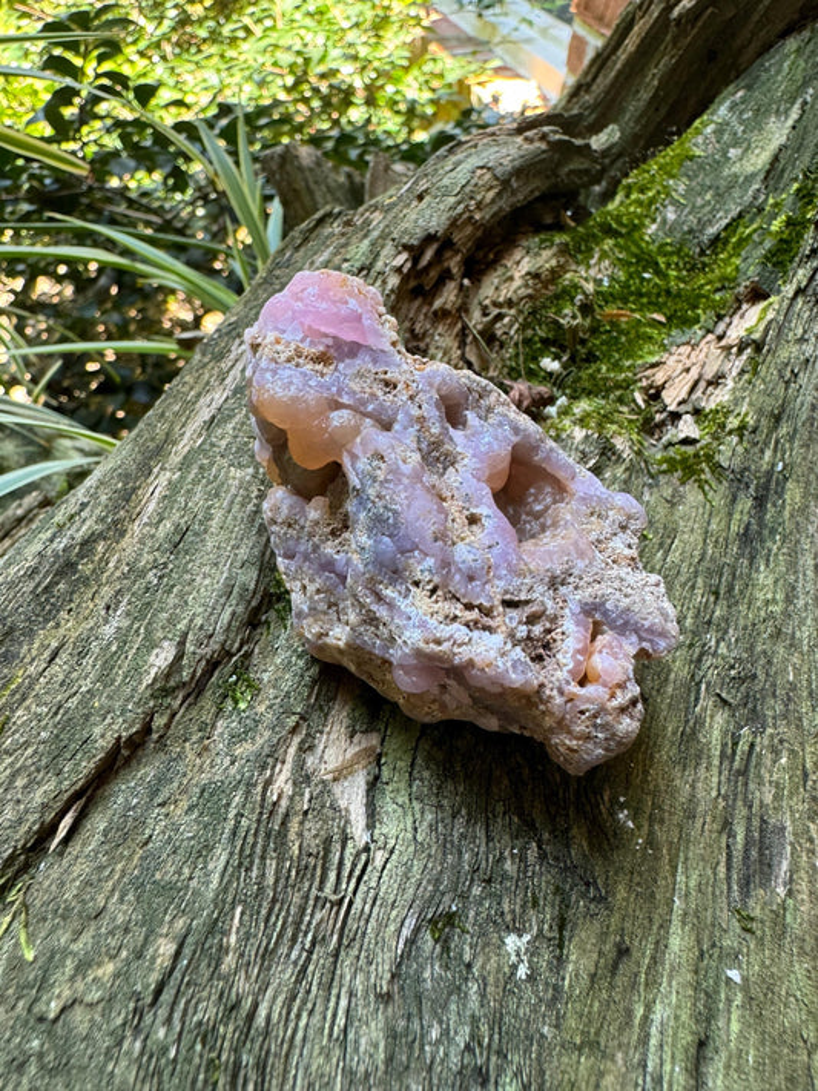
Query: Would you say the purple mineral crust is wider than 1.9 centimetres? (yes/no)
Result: yes
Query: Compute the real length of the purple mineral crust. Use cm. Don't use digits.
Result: eight centimetres
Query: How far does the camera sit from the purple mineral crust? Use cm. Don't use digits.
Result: thirteen centimetres
